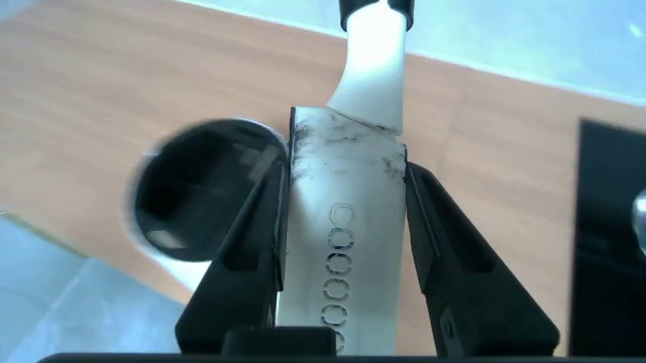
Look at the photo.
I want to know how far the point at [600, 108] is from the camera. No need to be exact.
23 inches.
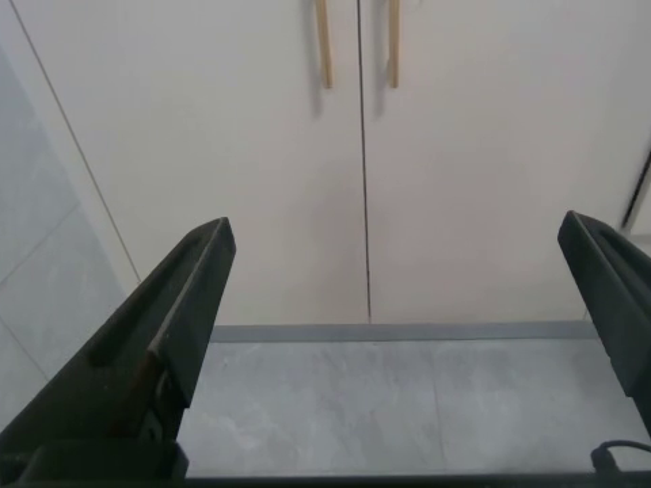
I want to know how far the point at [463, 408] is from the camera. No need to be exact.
32 inches.
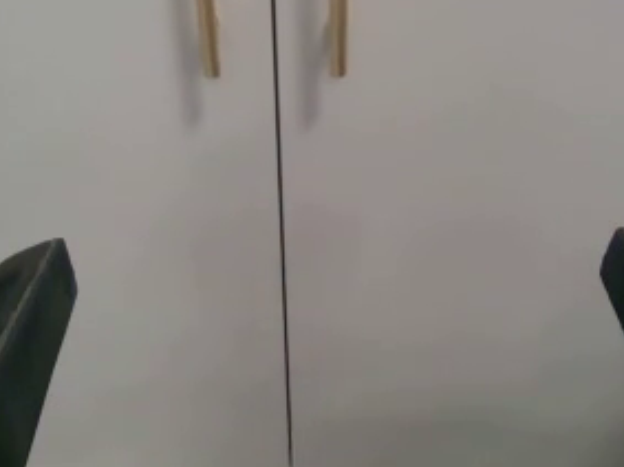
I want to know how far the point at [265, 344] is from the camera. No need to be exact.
26 inches.
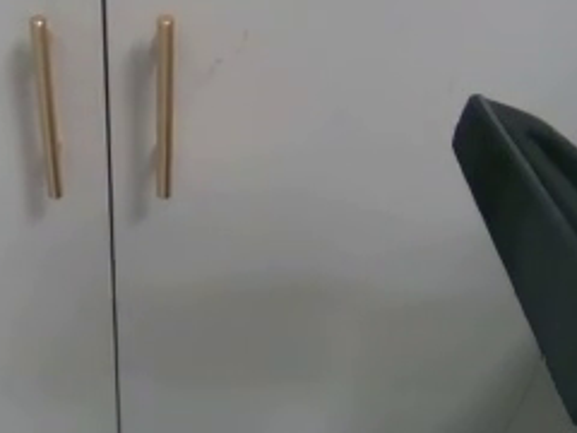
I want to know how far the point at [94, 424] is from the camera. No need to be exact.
33 inches.
